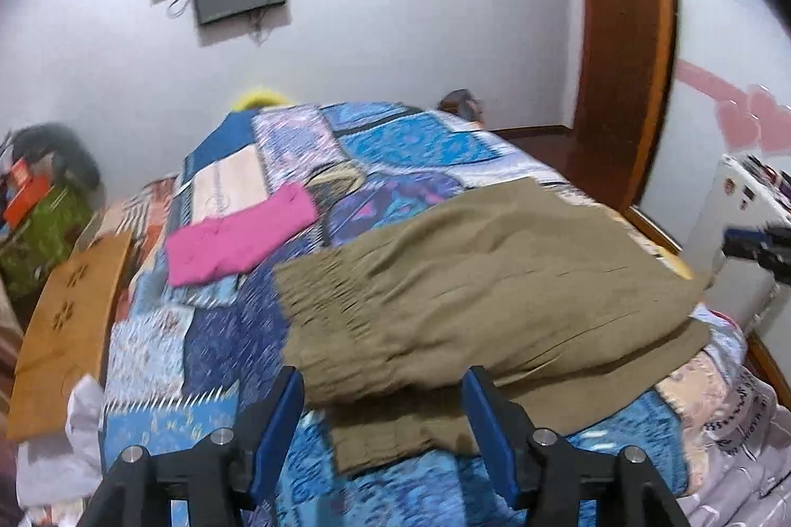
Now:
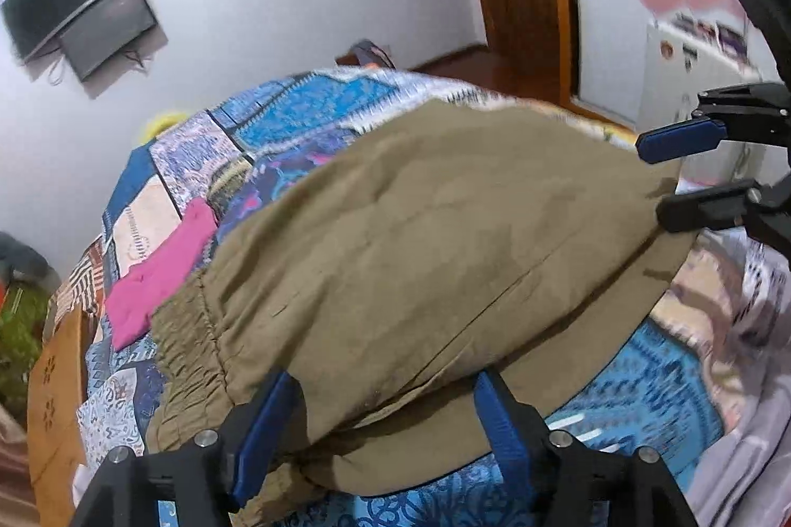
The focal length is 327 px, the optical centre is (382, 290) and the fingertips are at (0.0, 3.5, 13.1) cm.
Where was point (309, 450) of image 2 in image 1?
[431, 408]
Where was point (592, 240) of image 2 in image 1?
[635, 323]
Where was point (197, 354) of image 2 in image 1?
[335, 310]
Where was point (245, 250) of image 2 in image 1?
[392, 246]
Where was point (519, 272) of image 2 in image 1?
[587, 326]
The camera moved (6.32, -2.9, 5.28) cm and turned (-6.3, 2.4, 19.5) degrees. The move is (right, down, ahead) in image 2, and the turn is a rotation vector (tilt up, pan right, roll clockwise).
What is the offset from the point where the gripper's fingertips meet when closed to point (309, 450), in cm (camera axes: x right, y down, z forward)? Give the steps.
In image 1: (431, 408)
Lens distortion: too large to triangulate
Depth ≈ 12.1 cm
Right of the camera ≈ -3.0 cm
Down from the camera ≈ 6.6 cm
From the fingertips = (right, down, depth) - fingertips = (-3.0, 6.6, 12.1) - (0.0, 3.5, 13.1) = (-3.0, 3.1, -1.0) cm
Between the fingers? no
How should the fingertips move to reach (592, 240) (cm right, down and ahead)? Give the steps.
In image 1: (635, 323)
Lens distortion: too large to triangulate
Depth ≈ 13.3 cm
Right of the camera ≈ 10.1 cm
Down from the camera ≈ -2.4 cm
From the fingertips = (right, down, depth) - fingertips = (10.1, -2.4, 13.3) - (0.0, 3.5, 13.1) = (10.1, -5.9, 0.2) cm
Between the fingers? no
